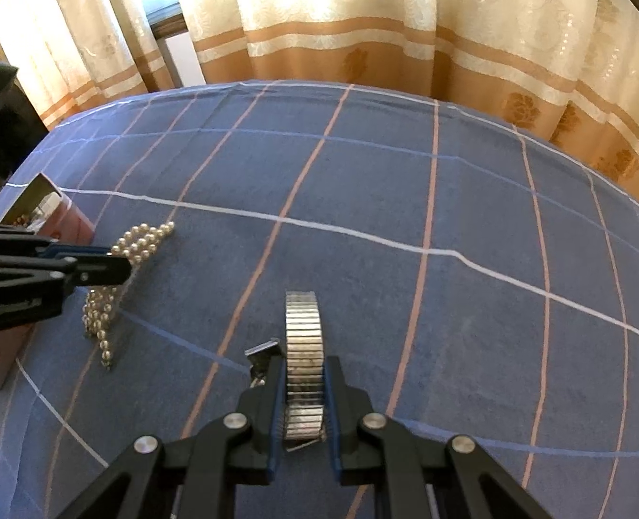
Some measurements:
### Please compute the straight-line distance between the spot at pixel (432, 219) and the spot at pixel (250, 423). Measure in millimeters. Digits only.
153

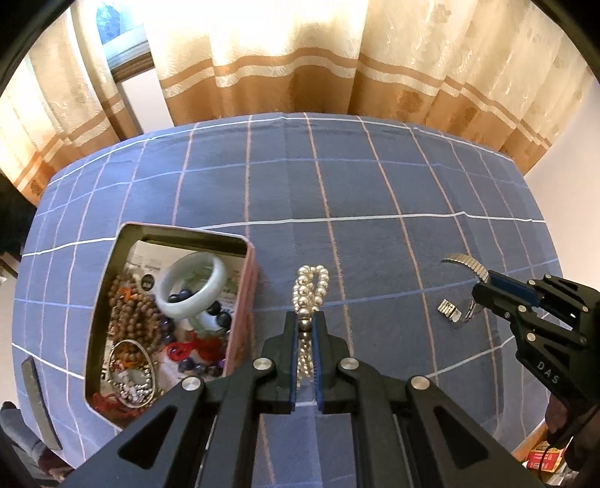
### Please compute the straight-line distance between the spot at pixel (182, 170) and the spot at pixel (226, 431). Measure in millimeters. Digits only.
310

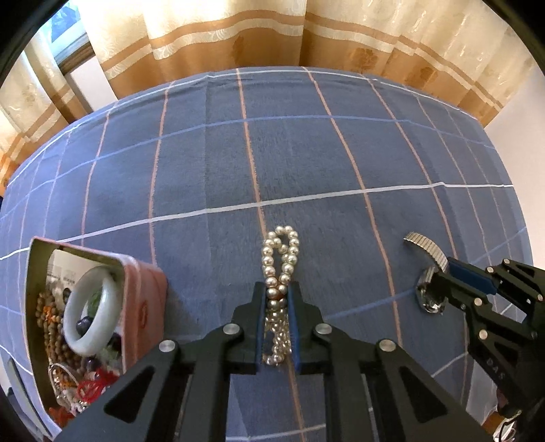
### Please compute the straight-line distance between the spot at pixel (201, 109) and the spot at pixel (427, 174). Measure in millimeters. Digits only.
253

